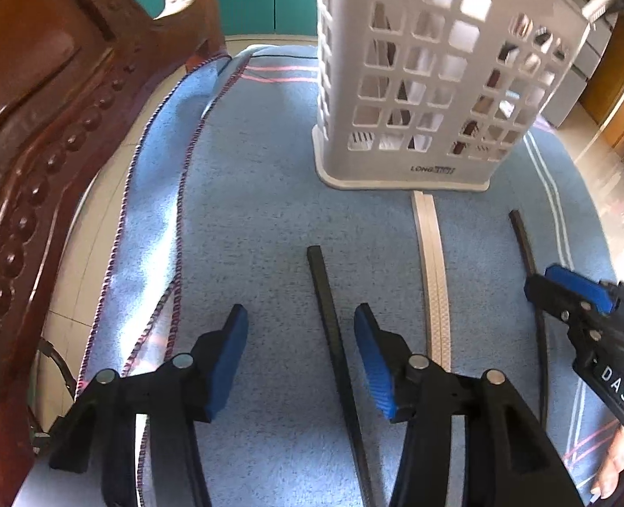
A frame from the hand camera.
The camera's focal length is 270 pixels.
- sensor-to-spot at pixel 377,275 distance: 134 mm.
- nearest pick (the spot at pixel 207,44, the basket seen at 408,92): The basket seen at 408,92.
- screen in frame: No.
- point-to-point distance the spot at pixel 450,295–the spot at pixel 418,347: 34 mm.
